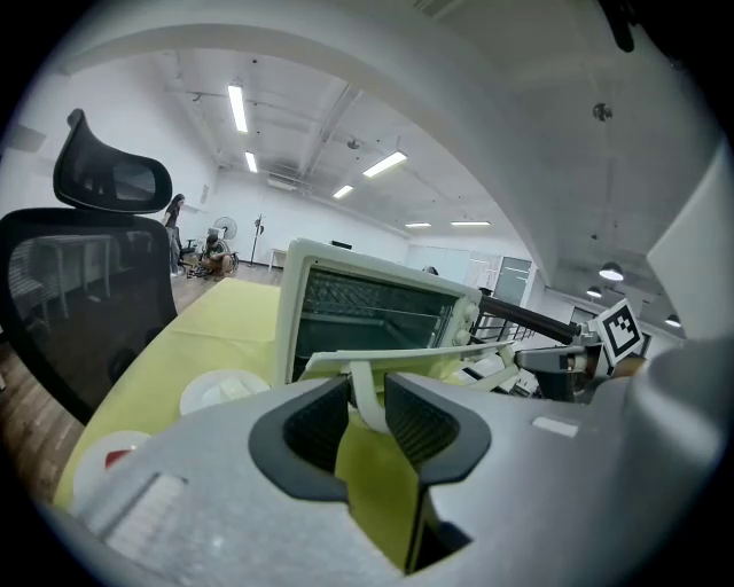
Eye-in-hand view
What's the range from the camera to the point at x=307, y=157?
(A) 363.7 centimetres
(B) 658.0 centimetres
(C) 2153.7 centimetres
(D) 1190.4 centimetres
A
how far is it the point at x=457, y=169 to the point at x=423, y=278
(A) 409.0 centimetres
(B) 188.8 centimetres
A
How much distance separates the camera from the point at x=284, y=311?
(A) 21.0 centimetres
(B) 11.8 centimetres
A
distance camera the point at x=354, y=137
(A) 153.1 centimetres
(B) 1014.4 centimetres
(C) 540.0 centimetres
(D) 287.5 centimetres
D
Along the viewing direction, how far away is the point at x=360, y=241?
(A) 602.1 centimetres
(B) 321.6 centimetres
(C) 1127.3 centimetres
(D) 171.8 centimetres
A
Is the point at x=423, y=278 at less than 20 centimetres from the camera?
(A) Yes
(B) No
B
